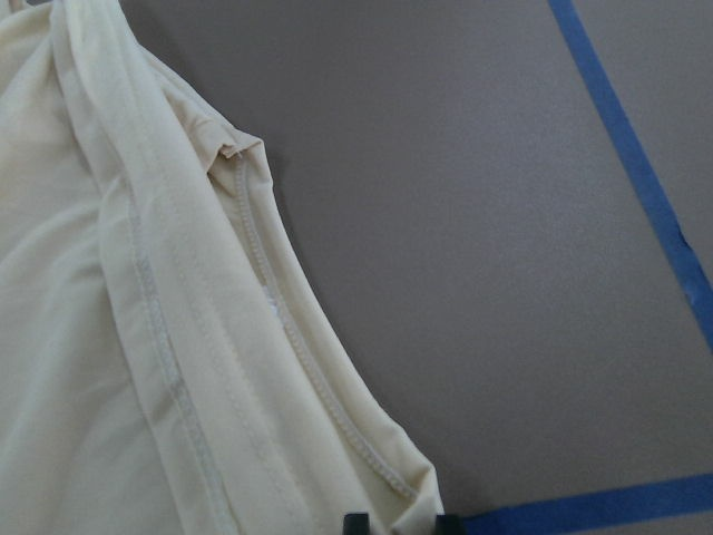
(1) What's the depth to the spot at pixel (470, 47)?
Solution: 0.243 m.
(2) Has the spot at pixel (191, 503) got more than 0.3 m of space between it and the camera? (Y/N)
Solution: N.
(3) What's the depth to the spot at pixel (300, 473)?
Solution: 0.166 m.
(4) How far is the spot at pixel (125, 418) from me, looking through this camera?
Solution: 0.188 m.
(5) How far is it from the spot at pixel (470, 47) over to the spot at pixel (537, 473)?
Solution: 0.187 m.
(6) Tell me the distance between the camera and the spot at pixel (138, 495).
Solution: 0.176 m.
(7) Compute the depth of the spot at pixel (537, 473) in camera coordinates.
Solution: 0.166 m.
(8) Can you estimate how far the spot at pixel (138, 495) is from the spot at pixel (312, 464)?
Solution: 0.063 m.
